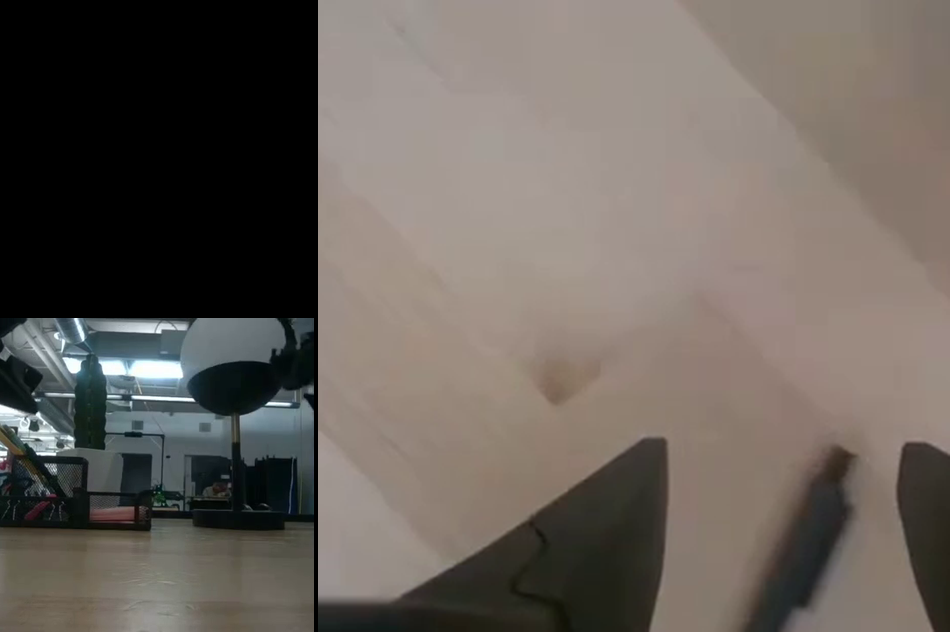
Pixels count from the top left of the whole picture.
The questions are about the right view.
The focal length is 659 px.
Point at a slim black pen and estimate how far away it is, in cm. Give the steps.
Position in the image: (782, 580)
Endpoints: (761, 586), (807, 607)
Size in the image = sqrt((807 - 761)^2 + (607 - 586)^2) = 51 px
True size: about 1.4 cm
Distance from the camera = focal length * true size / size in the image = 659 * 1.4 / 51 = 18.1 cm
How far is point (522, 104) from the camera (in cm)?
17.9
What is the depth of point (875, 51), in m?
0.18
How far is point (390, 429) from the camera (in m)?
0.17
